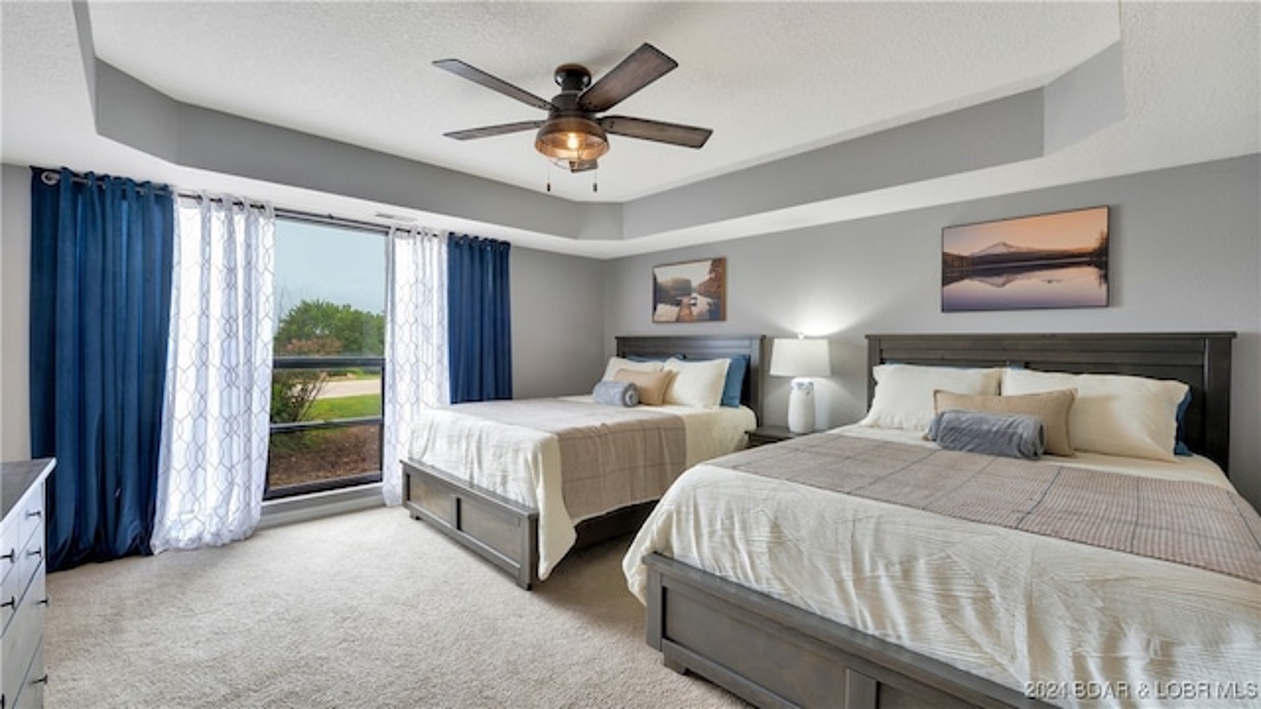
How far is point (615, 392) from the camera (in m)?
4.05
